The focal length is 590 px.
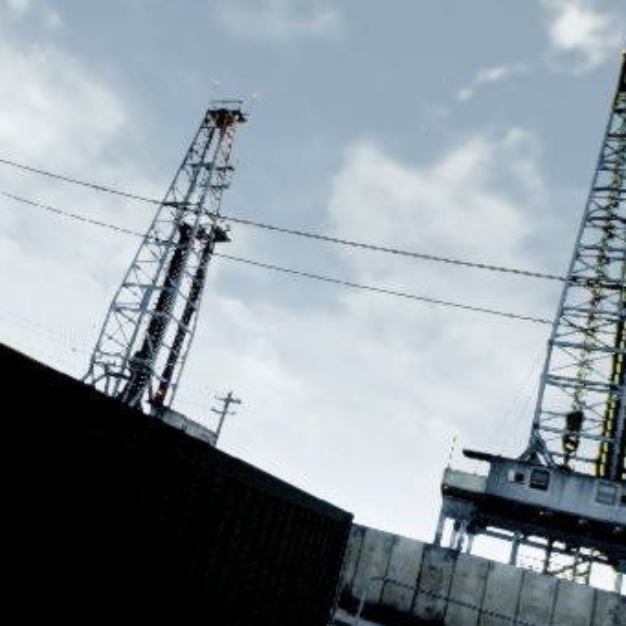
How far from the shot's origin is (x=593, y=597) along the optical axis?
1982 cm

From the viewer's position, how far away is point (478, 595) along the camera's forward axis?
20.8 metres

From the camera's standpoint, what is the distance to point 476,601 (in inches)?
817

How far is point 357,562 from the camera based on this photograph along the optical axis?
22483 millimetres

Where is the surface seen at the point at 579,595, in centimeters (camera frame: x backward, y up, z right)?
(-1996, -1021, 953)

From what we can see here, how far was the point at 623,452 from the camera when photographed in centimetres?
2947

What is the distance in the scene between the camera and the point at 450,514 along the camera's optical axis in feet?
88.3

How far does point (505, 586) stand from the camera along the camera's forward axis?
20.7 m

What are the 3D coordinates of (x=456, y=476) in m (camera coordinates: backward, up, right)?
(-26.32, -7.69, 6.57)

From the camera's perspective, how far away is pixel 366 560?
2243 centimetres

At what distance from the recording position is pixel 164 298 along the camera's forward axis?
51.5 metres
